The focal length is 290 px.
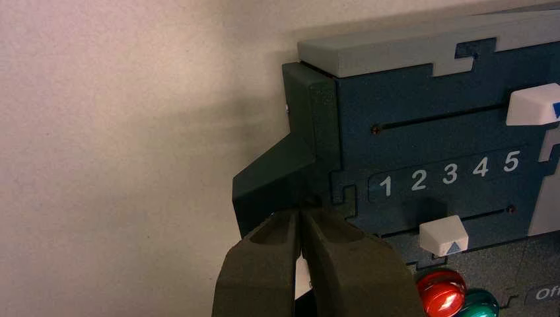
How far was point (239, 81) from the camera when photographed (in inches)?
7.32

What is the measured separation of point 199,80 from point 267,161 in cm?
8.2

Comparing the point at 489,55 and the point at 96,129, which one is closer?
the point at 489,55

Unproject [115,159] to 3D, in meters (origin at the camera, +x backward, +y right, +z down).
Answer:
(-0.199, -0.114, 0.000)

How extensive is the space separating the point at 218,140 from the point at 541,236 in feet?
0.657

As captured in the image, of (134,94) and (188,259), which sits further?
(188,259)

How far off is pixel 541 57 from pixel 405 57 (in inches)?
2.23

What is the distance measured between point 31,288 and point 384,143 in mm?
296

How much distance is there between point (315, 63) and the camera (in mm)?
135

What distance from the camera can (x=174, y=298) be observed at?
25.5 centimetres

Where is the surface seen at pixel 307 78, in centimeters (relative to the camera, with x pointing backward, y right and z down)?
(-12.1, 1.2, -3.4)

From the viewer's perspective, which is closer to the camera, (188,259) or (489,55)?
(489,55)

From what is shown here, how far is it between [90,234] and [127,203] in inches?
1.66

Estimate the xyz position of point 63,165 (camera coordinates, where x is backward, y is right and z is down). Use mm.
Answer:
(-197, -150, 4)

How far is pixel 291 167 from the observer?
12.6cm

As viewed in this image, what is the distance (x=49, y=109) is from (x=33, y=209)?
0.080m

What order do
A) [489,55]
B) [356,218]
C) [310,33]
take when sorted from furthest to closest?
[310,33] > [356,218] > [489,55]

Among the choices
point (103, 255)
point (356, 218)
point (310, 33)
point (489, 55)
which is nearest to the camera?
point (489, 55)

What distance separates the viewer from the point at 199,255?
0.782ft

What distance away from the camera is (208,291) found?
255 millimetres

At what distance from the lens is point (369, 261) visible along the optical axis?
77 mm

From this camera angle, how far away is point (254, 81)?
0.612 feet

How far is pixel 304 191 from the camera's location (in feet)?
0.418
